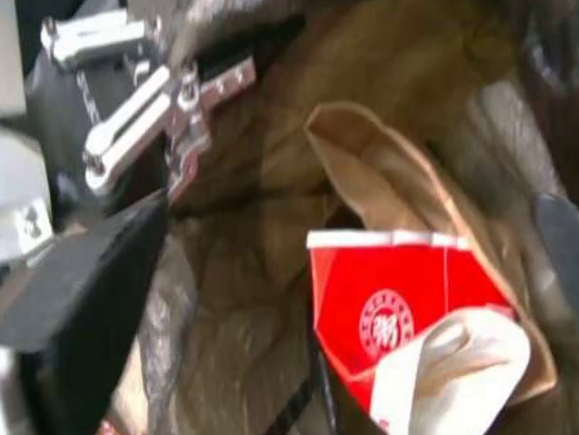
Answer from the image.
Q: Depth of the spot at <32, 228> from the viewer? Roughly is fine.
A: 7 inches
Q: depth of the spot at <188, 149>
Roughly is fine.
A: 8 inches
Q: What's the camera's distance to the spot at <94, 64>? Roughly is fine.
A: 8 inches
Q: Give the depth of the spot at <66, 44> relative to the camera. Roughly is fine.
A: 8 inches
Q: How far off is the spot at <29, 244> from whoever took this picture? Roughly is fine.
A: 7 inches
